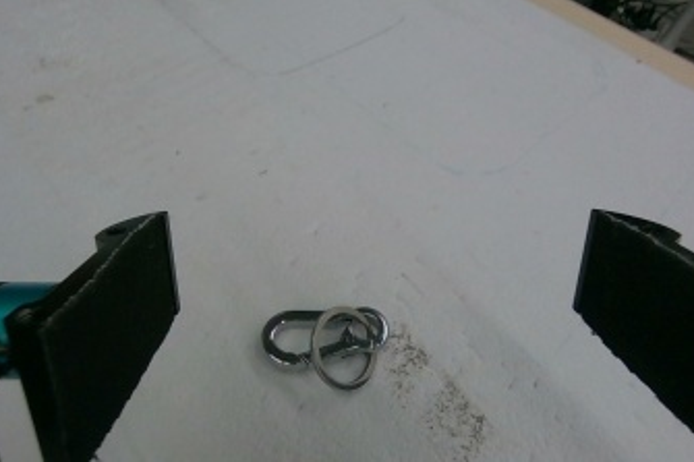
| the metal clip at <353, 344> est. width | 2.5 centimetres |
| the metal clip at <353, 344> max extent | 4.4 centimetres |
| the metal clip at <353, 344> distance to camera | 16.8 centimetres |
